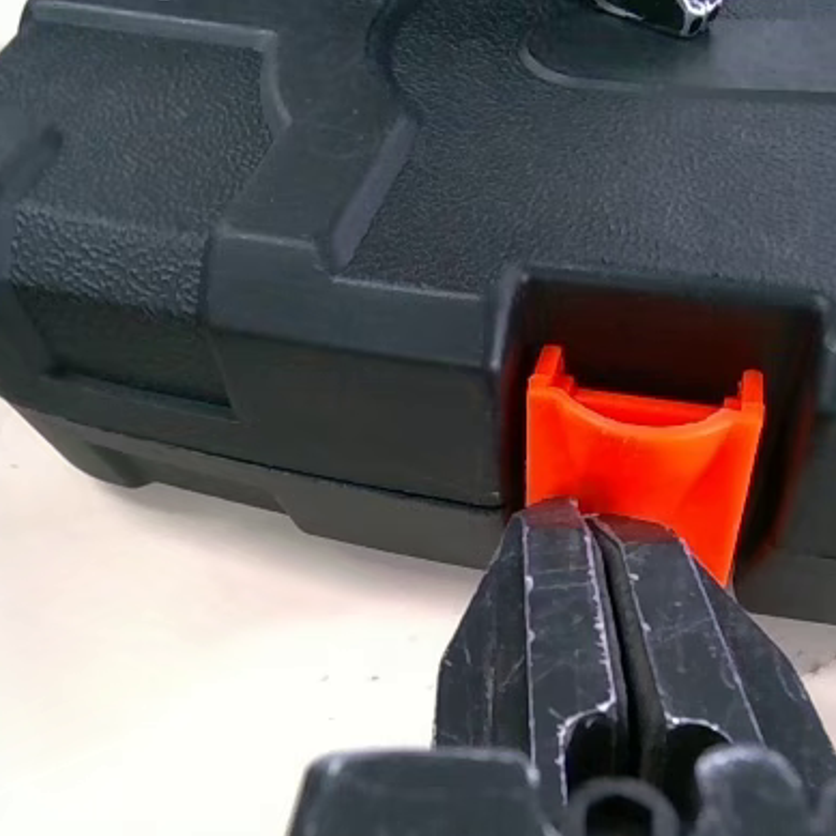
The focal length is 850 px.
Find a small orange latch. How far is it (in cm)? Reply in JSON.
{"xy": [632, 437], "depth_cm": 10.0}
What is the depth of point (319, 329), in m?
0.107
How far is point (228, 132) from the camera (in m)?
0.124
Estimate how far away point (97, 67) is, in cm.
13.6
